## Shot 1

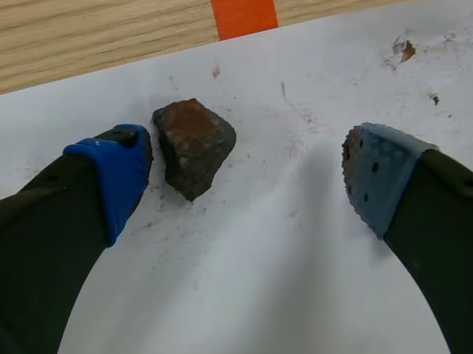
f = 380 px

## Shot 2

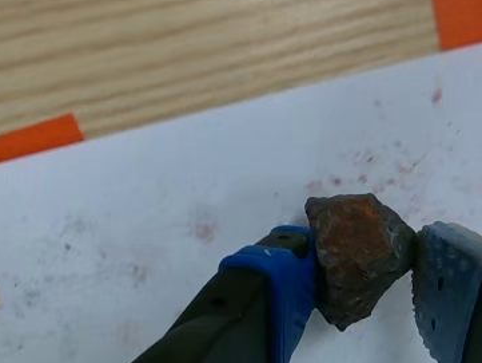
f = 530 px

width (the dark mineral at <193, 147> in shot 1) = 2.4 cm
